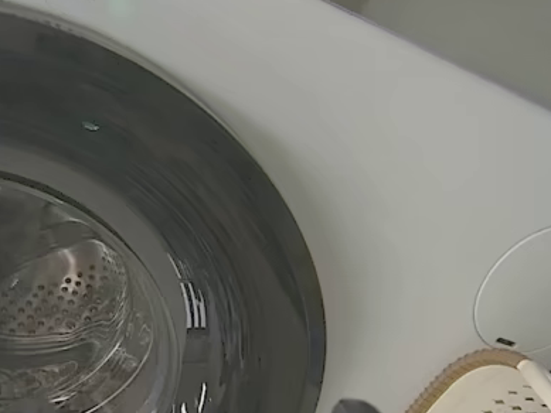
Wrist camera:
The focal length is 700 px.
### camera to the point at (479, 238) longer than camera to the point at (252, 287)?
yes

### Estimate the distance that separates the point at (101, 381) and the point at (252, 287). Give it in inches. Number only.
6.9

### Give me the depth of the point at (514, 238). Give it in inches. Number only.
19.9

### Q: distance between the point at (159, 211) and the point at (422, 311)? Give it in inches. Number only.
8.6

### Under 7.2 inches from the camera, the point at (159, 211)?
no

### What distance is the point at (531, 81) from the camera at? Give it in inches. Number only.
29.5

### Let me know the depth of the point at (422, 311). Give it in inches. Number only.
20.2

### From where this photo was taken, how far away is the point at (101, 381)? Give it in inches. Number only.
20.3

